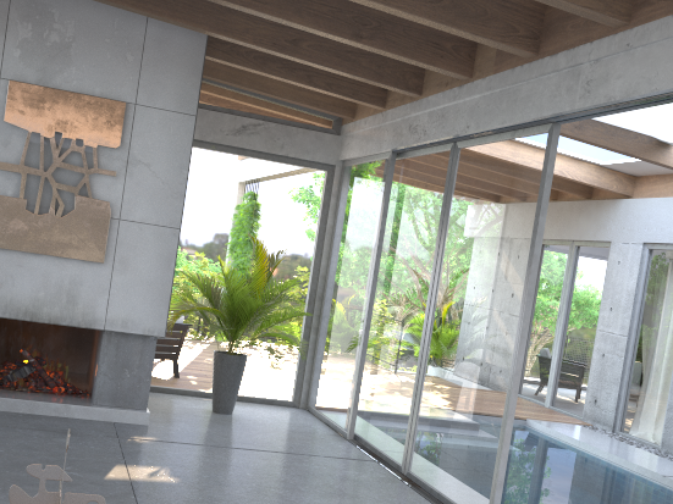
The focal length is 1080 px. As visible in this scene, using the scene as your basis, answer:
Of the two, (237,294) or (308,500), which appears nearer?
(308,500)

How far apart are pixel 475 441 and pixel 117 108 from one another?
4.14 metres

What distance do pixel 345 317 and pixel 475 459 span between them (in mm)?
3720

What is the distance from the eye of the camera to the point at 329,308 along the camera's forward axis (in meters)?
11.6

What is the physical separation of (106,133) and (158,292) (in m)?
1.38

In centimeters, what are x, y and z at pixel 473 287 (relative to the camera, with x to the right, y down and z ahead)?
(100, 26, 791)

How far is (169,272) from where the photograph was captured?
941cm

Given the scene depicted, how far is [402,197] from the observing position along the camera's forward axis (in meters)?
9.93

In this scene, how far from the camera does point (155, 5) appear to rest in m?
8.73

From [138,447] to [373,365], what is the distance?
2528 millimetres

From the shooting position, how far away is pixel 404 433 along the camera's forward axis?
8864 millimetres

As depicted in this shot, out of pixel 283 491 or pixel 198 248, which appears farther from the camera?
pixel 198 248

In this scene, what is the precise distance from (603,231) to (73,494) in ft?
38.3

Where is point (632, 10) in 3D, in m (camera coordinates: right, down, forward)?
(1.60, -1.31, 5.86)

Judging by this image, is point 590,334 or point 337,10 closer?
point 337,10

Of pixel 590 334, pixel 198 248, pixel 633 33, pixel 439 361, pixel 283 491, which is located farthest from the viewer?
pixel 590 334

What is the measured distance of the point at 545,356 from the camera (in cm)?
1598

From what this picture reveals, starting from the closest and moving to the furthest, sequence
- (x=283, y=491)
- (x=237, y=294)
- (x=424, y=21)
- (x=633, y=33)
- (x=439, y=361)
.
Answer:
(x=633, y=33) < (x=424, y=21) < (x=283, y=491) < (x=439, y=361) < (x=237, y=294)

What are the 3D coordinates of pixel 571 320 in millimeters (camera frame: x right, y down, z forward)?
(3372, 977, 15362)

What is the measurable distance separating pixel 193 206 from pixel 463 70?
4334 millimetres

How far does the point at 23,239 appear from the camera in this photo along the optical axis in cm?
908

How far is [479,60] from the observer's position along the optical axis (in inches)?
317

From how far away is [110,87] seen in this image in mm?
9259
